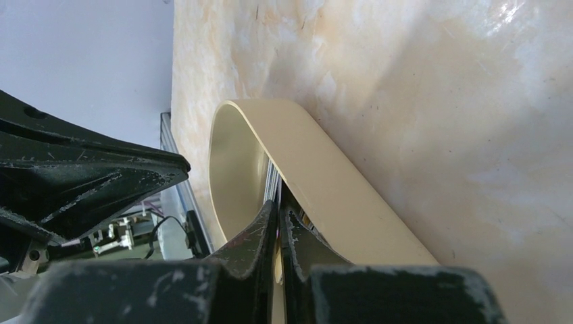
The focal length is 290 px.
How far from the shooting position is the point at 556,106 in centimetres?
7.7

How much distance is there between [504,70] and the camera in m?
0.085

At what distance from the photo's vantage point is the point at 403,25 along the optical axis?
0.360 ft

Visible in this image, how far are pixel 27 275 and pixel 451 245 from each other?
0.681 ft

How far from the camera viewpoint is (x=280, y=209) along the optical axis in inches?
5.00

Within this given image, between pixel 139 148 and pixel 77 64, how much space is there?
37.2cm

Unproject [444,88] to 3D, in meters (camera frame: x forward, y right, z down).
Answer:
(0.101, 0.055, -0.026)

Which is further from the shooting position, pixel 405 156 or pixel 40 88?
pixel 40 88

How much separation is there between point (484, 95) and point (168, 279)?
0.101 metres

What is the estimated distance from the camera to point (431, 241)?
115mm

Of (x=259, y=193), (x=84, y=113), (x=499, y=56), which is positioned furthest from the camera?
(x=84, y=113)

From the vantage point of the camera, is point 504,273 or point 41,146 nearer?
point 504,273

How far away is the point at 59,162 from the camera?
0.458 ft

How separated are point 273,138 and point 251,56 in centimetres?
11.1

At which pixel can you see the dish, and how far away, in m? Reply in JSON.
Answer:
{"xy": [325, 182], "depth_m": 0.121}

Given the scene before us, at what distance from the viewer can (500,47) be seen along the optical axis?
0.085 meters

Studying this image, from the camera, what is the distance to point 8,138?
0.132m

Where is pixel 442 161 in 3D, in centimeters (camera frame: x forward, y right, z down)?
(10.6, 5.7, -0.1)
